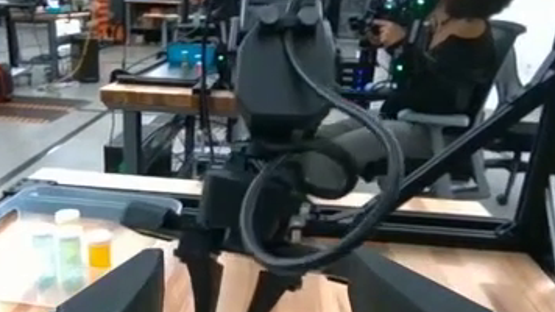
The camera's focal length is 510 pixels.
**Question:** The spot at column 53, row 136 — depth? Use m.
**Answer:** Its depth is about 3.857m.

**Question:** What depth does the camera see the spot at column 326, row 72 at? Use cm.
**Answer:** The camera is 35.7cm from the spot at column 326, row 72.

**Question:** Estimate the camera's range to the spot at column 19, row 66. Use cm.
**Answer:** Maybe 506.6cm.

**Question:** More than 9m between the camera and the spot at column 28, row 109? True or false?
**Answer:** false

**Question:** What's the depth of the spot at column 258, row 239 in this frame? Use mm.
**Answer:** Somewhere near 341mm.

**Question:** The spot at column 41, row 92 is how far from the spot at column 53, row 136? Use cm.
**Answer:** About 147.3cm.

